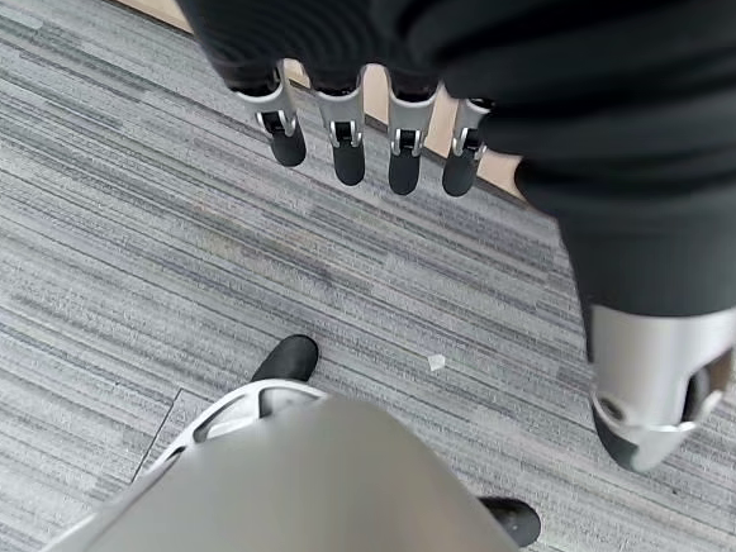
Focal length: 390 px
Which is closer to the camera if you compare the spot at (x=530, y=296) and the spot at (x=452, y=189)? The spot at (x=452, y=189)
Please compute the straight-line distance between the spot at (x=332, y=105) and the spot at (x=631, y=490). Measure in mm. ~737 millimetres
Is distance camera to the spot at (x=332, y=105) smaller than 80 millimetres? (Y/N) N
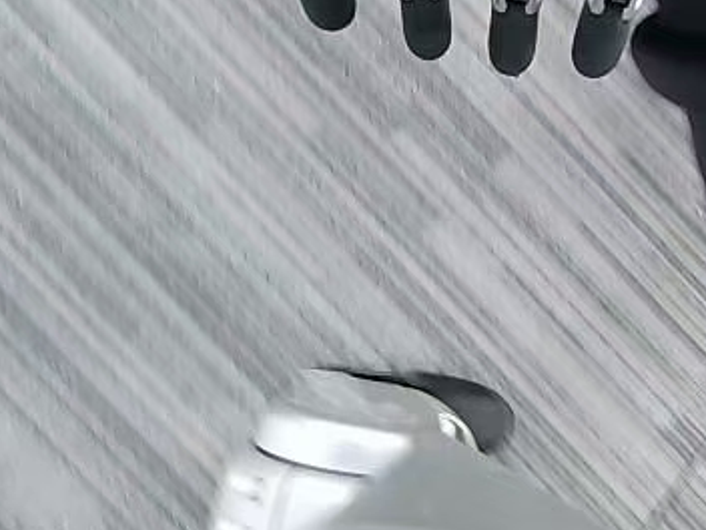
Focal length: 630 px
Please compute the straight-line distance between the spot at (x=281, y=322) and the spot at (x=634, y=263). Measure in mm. ~360 millimetres
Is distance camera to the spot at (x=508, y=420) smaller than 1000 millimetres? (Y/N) Y
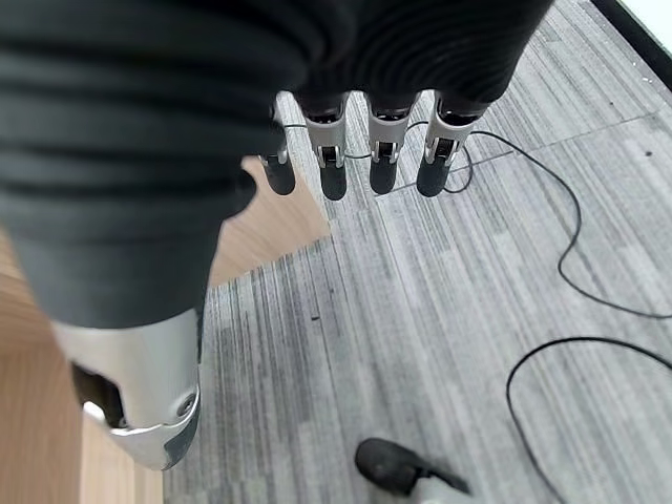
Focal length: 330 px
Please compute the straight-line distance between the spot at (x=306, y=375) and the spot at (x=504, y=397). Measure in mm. ~348 millimetres
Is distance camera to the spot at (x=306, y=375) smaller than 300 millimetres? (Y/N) N
